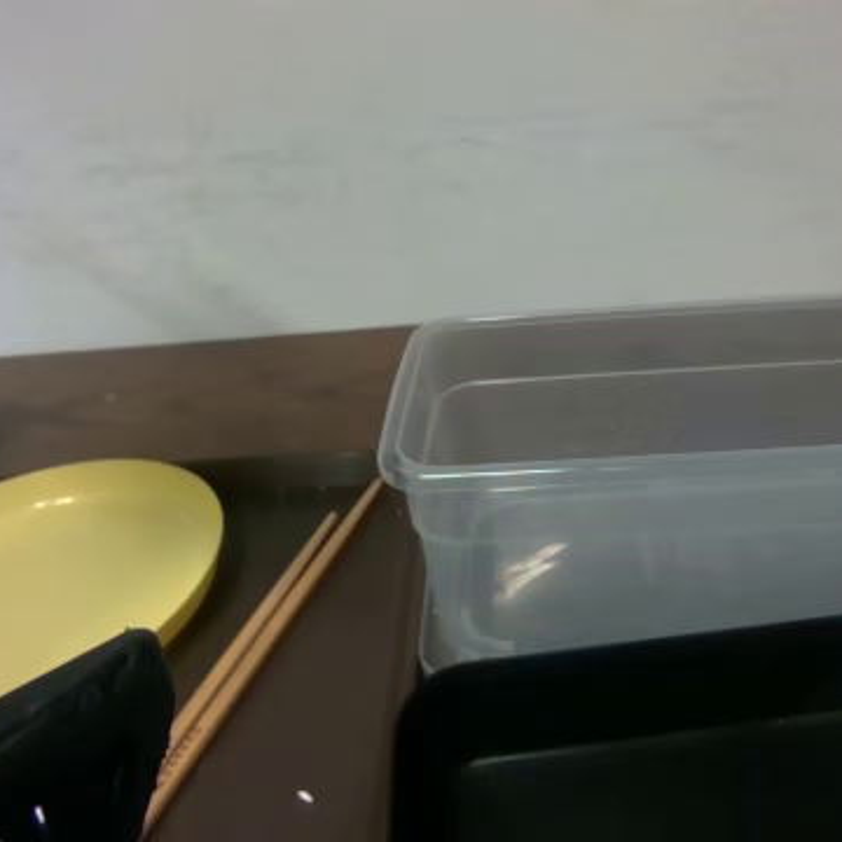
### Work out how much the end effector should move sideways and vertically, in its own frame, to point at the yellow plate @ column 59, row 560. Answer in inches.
Shift 9.5in to the left and 6.1in down.

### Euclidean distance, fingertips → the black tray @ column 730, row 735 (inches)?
Looks like 7.9in.

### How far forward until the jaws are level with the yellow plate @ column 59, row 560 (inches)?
Close to 9.7in.

